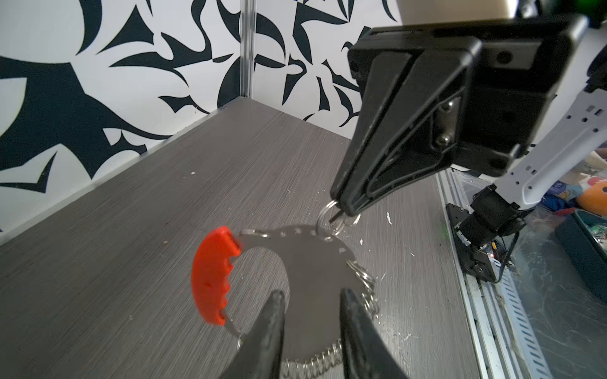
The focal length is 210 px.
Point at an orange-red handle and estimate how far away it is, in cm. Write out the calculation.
Pixel: (211, 267)
Endpoints: (192, 269), (227, 276)
Size in pixels = √((227 - 192)² + (276 - 269)²) = 36 px
Actual size ≈ 2.6 cm
Depth = focal length · actual size / size in pixels = 210 · 2.6 / 36 = 15.2 cm
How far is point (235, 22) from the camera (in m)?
0.644
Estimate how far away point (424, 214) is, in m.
0.555
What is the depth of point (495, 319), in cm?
39.5
